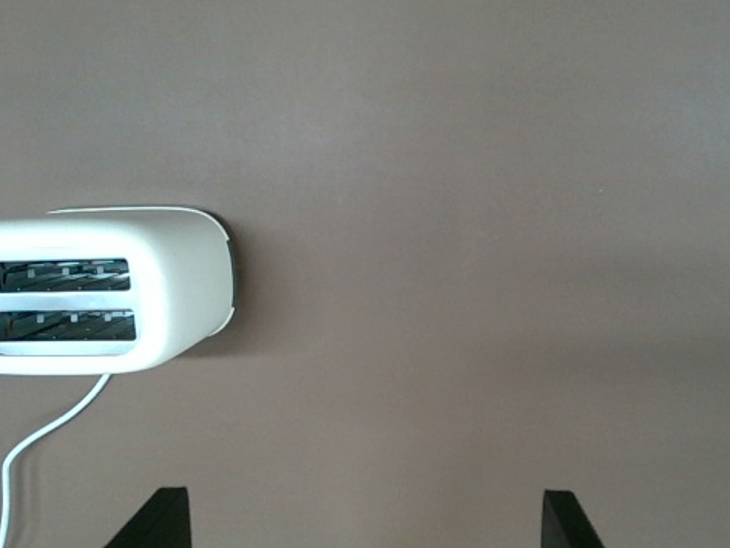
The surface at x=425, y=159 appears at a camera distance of 60.2 cm.
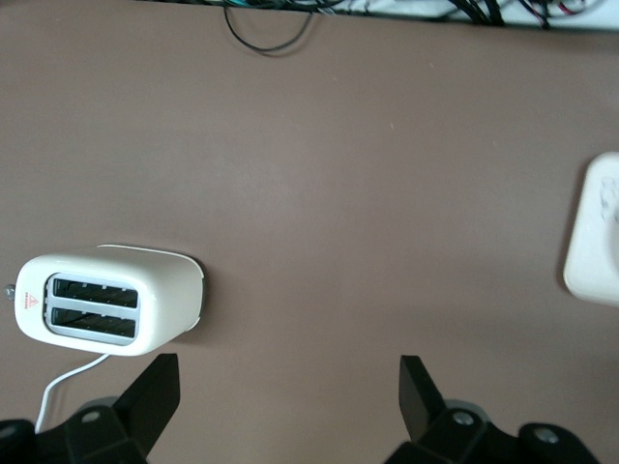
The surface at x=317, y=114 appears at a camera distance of 62.6 cm.
